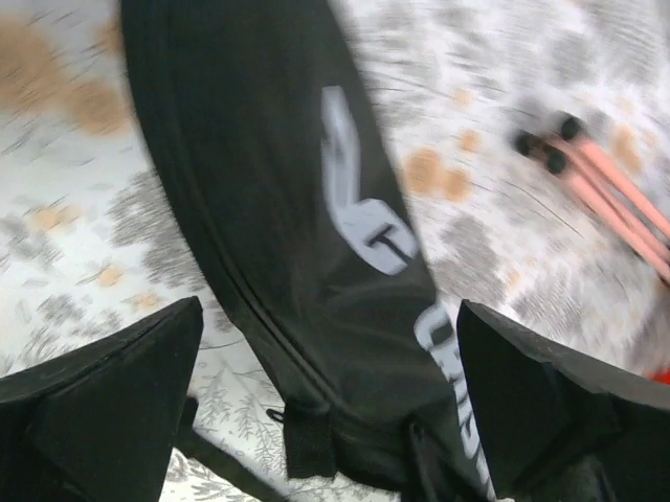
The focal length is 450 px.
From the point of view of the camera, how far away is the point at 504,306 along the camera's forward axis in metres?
0.479

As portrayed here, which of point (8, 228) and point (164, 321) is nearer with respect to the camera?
point (164, 321)

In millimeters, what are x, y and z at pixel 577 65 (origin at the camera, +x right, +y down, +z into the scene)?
(235, -180, 434)

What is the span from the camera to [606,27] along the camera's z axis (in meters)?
0.440

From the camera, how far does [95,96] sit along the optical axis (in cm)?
24.8

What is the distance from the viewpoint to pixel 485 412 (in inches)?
4.83

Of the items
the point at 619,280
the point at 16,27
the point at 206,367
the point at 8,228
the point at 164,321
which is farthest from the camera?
the point at 619,280

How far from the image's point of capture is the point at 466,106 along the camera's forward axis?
37.9cm

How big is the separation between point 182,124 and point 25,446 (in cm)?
22.5

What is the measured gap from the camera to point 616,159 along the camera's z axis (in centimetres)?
50.8

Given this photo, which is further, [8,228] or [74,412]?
[8,228]

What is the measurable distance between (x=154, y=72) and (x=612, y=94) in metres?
0.458

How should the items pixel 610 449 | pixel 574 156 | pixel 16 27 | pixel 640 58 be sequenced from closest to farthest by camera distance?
pixel 610 449, pixel 16 27, pixel 574 156, pixel 640 58

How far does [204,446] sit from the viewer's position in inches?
13.45

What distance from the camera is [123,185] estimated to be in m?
0.266

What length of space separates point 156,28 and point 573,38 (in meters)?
0.374

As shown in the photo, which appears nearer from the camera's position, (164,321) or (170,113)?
(164,321)

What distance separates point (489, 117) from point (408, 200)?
0.353 ft

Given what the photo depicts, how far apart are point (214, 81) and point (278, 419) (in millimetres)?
263

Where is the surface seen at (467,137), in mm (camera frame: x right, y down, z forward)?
(114, -98, 389)

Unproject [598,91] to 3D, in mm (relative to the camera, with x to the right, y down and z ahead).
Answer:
(271, -164, 460)

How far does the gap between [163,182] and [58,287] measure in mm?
87

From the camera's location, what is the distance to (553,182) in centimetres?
46.3
